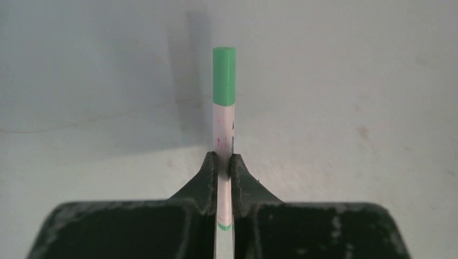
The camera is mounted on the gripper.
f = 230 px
In reality, the green cap at <224, 81> is 0.5 inches wide.
By my estimate, the green cap at <224, 81> is 4.8 inches from the camera.
Measured end to end, the green cap at <224, 81> is approximately 1.2 inches.
